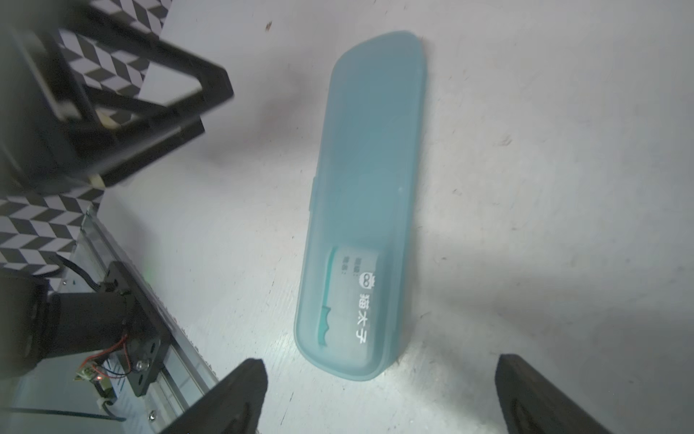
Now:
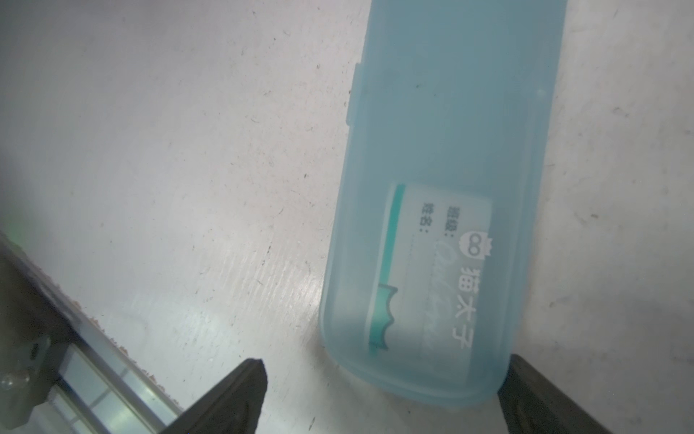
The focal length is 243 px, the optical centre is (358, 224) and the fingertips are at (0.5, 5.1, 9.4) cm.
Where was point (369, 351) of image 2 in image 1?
[318, 348]
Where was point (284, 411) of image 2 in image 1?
[277, 388]
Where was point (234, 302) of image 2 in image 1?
[253, 317]
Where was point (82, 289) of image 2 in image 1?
[177, 310]
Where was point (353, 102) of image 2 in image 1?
[312, 199]
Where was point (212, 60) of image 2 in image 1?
[248, 169]
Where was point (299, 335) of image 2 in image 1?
[286, 338]
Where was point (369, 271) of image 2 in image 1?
[317, 298]
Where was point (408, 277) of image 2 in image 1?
[336, 301]
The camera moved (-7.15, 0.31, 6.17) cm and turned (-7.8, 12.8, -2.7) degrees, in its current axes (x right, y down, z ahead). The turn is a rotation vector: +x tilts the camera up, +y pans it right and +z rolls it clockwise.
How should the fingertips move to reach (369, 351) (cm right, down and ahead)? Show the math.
Match in image 1: (318, 348)
Lens distortion: small
Without the rotation = (318, 348) rotated by (7.8, -12.8, 2.7) degrees = (258, 312)
Disparity in x = 258 - 369 = -111 px
Pixels from centre = 258 - 358 = -100 px
Depth = (focal length * move right - pixels from centre * move ahead) / disparity = (243 * (-7.15) - (-100) * 6.17) / (-111) = (-1737.45 - (-617)) / (-111) = -1120.45 / (-111) = 10.1 cm
Right of the camera: about 0.4 cm
Down from the camera: about 4.9 cm
From the fingertips = (right, down, depth) - fingertips = (0.4, 4.9, 10.1) - (0.5, 5.1, 9.4) = (-0.1, -0.2, 0.7) cm
Would closing now pinch that exact spot? maybe
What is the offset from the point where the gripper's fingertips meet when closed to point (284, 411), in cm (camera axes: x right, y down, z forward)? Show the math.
Match in image 1: (277, 388)
Lens distortion: small
Without the rotation = (277, 388) rotated by (7.8, -12.8, 2.7) degrees = (213, 353)
Disparity in x = 213 - 284 = -71 px
Pixels from centre = 213 - 358 = -145 px
Depth = (focal length * move right - pixels from centre * move ahead) / disparity = (243 * (-7.15) - (-145) * 6.17) / (-71) = (-1737.45 - (-894.65)) / (-71) = -842.8 / (-71) = 11.9 cm
Right of the camera: about -3.7 cm
Down from the camera: about 8.6 cm
From the fingertips = (right, down, depth) - fingertips = (-3.7, 8.6, 11.9) - (0.5, 5.1, 9.4) = (-4.2, 3.5, 2.5) cm
Would closing now pinch that exact spot? no
